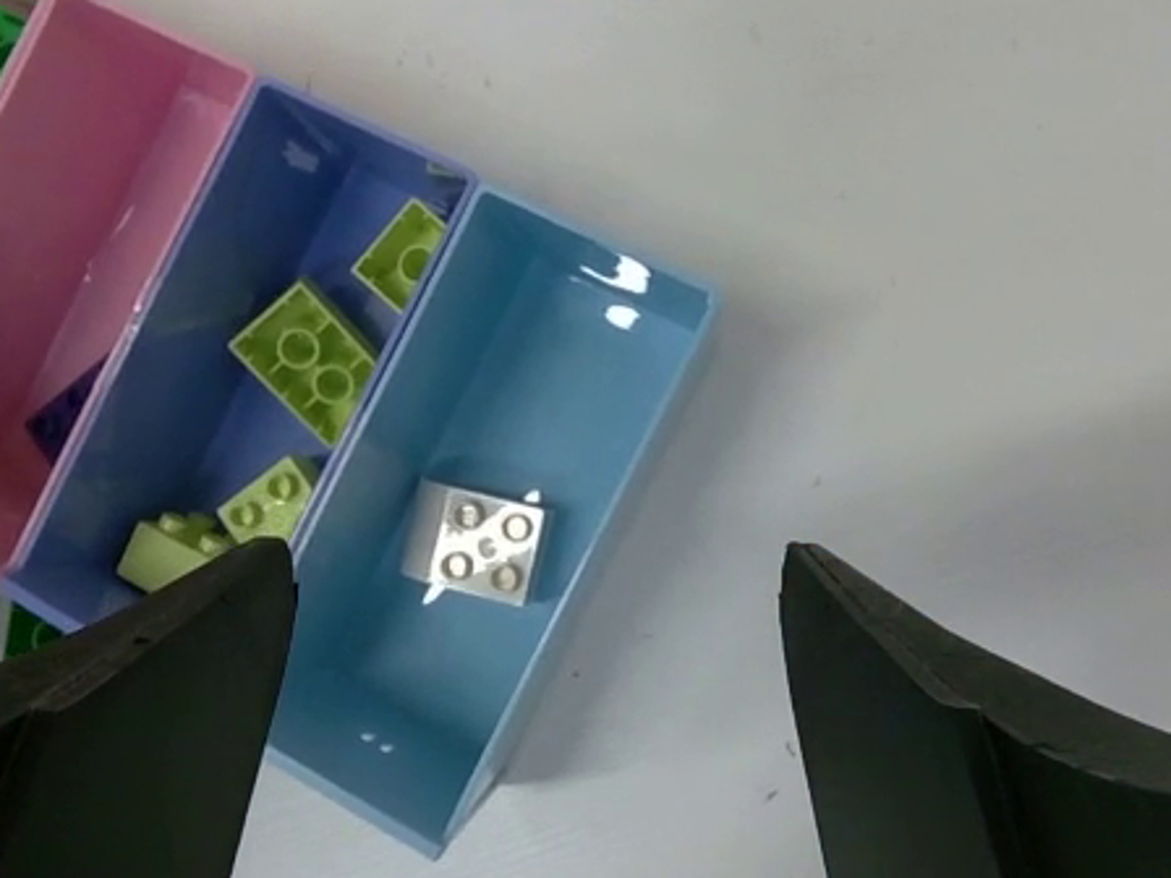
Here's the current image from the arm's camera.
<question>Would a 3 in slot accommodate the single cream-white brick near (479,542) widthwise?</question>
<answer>yes</answer>
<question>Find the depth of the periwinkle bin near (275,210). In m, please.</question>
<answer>Approximately 0.327 m.</answer>
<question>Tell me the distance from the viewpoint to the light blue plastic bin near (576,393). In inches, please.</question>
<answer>Close to 13.4 in.</answer>
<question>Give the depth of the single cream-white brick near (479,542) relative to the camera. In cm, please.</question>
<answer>Looks like 32.2 cm.</answer>
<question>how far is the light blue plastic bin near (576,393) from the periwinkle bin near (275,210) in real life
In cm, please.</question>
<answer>About 11.3 cm, straight-line.</answer>
